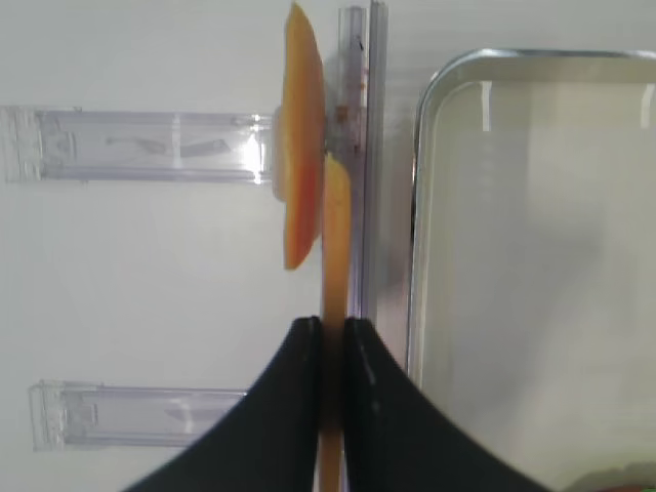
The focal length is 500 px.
Query: The surface at (420, 433) and the surface at (580, 81): which of them is farther from the lens?
Result: the surface at (580, 81)
Query: Seen from the camera, which is farther off, the surface at (152, 392) or the surface at (482, 90)?
Result: My answer is the surface at (152, 392).
Query: Quick one: the surface at (585, 363) or the surface at (170, 475), which is farther out from the camera?
Result: It's the surface at (585, 363).
Query: In this picture, how far from the camera is the surface at (584, 155)? I need it in millimeters.
Result: Roughly 244 mm from the viewpoint.
Query: How far does the surface at (580, 81) sit from the surface at (420, 433)? I need it in millimeters.
Result: Roughly 220 mm in a straight line.
